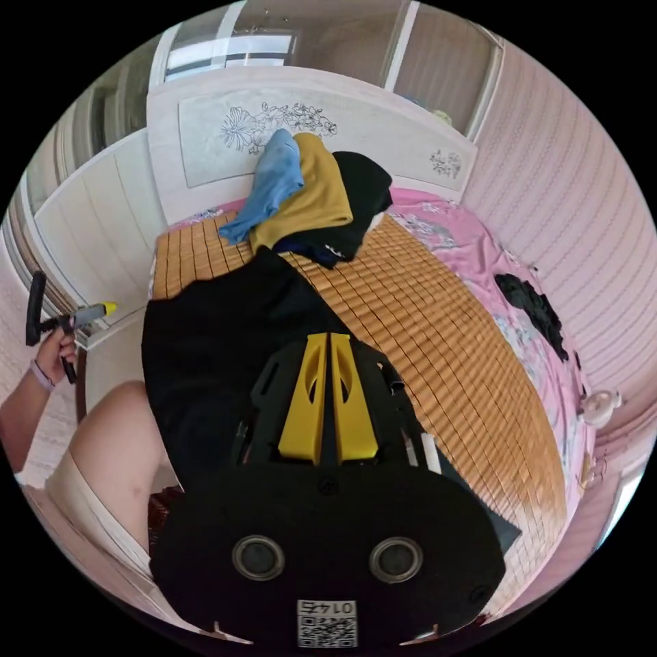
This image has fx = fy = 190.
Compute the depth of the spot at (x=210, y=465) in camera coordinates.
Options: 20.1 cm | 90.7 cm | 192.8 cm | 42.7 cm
20.1 cm
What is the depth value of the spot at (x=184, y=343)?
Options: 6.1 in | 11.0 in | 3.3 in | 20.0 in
11.0 in
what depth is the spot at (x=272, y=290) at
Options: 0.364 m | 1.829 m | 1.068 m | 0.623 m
0.364 m
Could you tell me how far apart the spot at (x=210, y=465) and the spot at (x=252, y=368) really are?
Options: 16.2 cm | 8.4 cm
16.2 cm
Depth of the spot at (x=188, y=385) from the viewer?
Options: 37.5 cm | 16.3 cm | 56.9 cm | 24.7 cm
24.7 cm
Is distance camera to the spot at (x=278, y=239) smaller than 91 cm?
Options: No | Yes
Yes
